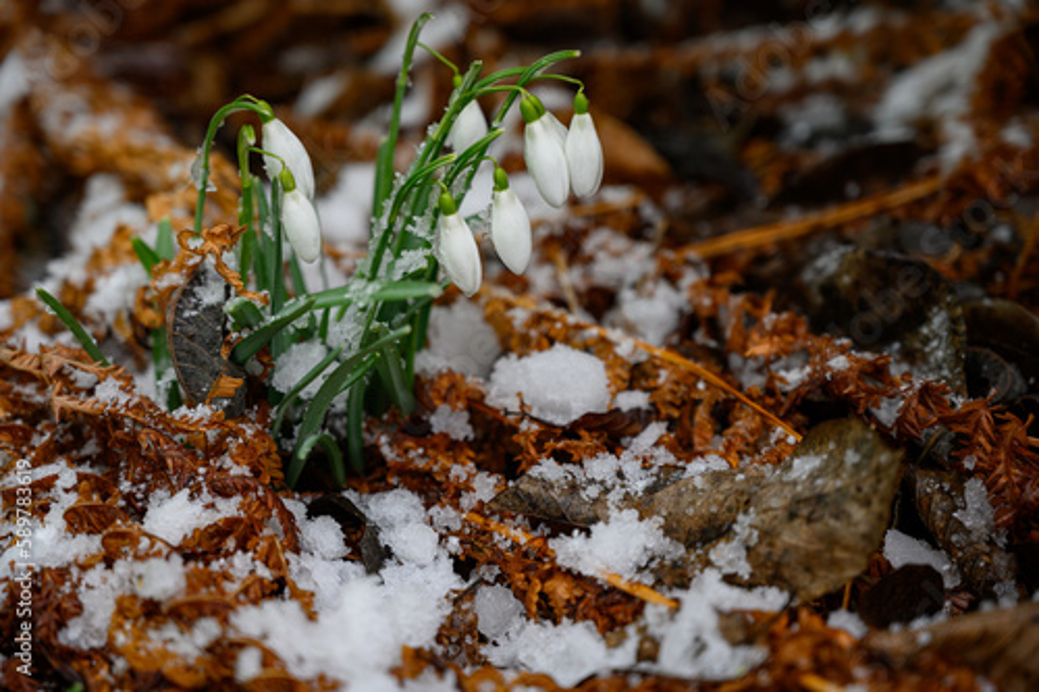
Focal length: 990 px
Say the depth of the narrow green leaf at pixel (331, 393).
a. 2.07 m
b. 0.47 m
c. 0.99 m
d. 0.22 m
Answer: d
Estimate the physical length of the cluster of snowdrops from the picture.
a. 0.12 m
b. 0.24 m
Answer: a
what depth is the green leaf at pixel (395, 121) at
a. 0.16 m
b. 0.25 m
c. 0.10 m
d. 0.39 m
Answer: b
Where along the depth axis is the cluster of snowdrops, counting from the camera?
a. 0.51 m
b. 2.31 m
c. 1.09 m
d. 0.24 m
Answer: d
